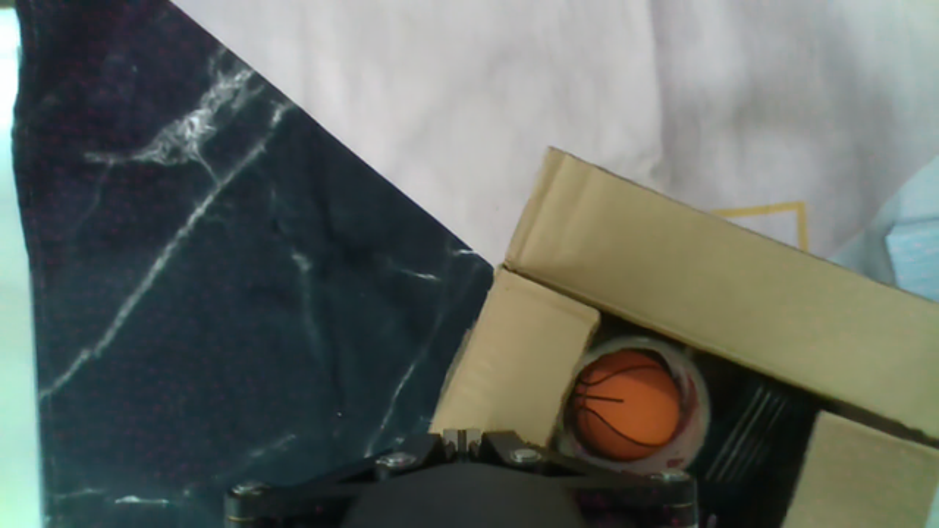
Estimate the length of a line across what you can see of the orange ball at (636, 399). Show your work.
Real span ≈ 6.1 cm
Edge pixels: (576, 430), (674, 381)
Span in the image = √((674 - 576)² + (430 - 381)²) = 110 px
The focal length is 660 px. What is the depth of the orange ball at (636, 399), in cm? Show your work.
Distance from the camera = focal length × real span / span in the image = 660 × 6.1 / 110 = 36.6 cm
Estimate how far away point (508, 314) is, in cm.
27.9
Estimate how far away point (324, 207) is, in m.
0.42
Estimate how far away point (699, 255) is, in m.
0.26
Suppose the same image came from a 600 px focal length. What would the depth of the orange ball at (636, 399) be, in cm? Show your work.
Distance from the camera = focal length × real span / span in the image = 600 × 6.1 / 110 = 33.3 cm
